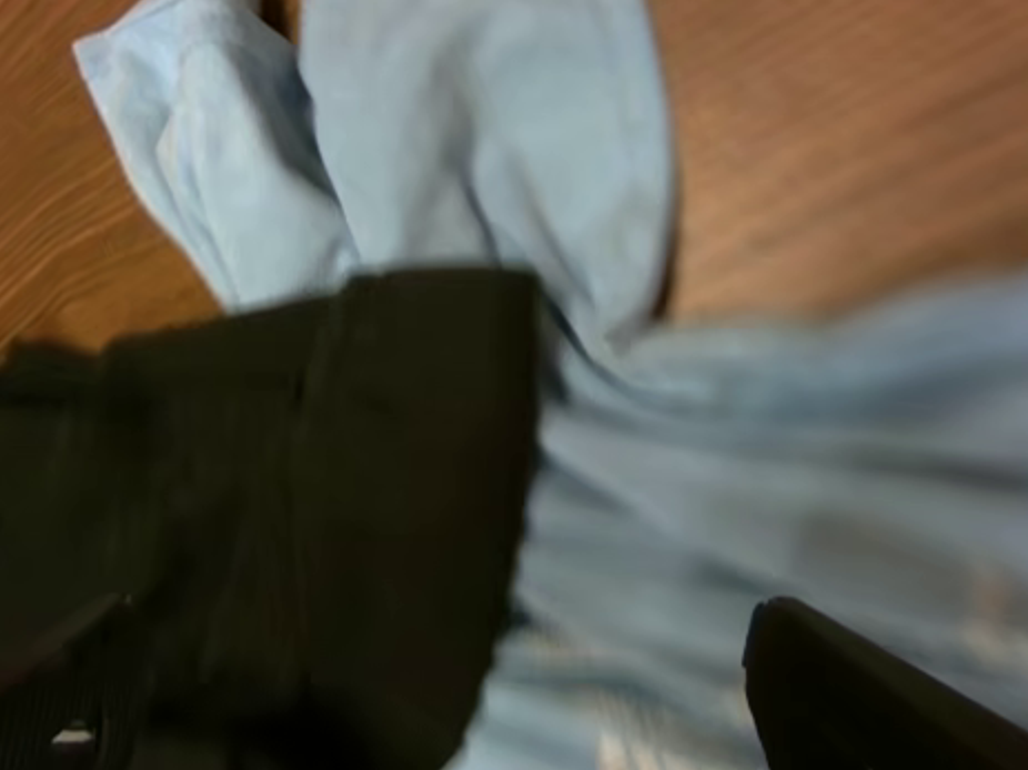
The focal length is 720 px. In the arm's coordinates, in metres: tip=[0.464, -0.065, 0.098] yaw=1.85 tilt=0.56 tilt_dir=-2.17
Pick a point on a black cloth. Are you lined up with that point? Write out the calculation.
Black cloth: at (194, 564)
Where the gripper would land: (598, 496)
Gap right in the image ≈ -0.138 m
Gap up in the image ≈ -0.033 m
Image right, in the arm's axes = (cos(yaw), sin(yaw)) = (cos(1.85), sin(1.85)) = (-0.276, 0.961)
Image up, in the arm's axes = (-sin(yaw), cos(yaw)) = (-0.961, -0.276)
Move = gap right * image right + gap up * image up = -0.138 * (-0.276, 0.961) + (-0.033) * (-0.961, -0.276) = (0.070, -0.124) m
New position = tip + move = (0.464, -0.065) + (0.070, -0.124) = (0.534, -0.189) m
Length of the move = sqrt(0.070^2 + (-0.124)^2) = 0.142 m
Lined up (within 0.02 m)? 0.142 >= 0.02, so no
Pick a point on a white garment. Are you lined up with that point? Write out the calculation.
White garment: at (889, 464)
Where the gripper would land: (598, 496)
Gap right in the image ≈ 0.069 m
Gap up in the image ≈ 0.011 m
Image right, in the arm's axes = (cos(yaw), sin(yaw)) = (cos(1.85), sin(1.85)) = (-0.276, 0.961)
Image up, in the arm's axes = (-sin(yaw), cos(yaw)) = (-0.961, -0.276)
Move = gap right * image right + gap up * image up = 0.069 * (-0.276, 0.961) + 0.011 * (-0.961, -0.276) = (-0.030, 0.063) m
New position = tip + move = (0.464, -0.065) + (-0.030, 0.063) = (0.434, -0.002) m
Length of the move = sqrt((-0.030)^2 + 0.063^2) = 0.070 m
Lined up (within 0.02 m)? 0.070 >= 0.02, so no
